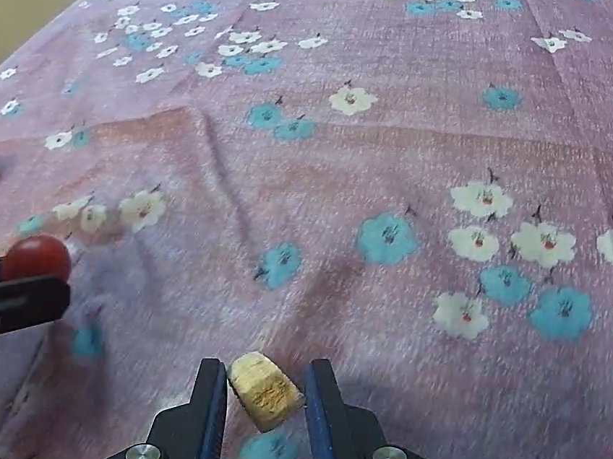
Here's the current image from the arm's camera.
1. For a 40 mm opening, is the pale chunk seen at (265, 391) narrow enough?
Yes.
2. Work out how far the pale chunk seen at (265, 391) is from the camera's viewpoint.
Depth: 11 cm.
